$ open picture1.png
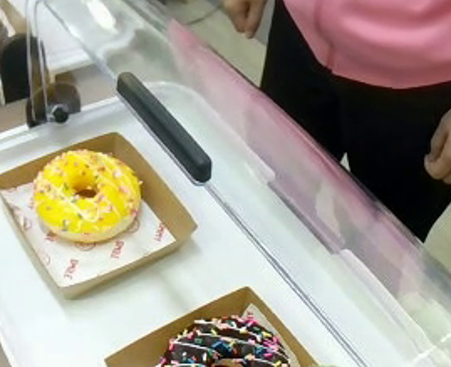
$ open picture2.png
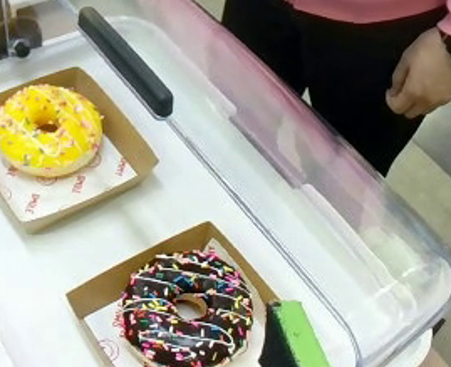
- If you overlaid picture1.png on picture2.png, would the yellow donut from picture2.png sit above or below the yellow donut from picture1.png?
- Above
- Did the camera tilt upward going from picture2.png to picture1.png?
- Yes
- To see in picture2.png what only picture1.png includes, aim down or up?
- Up
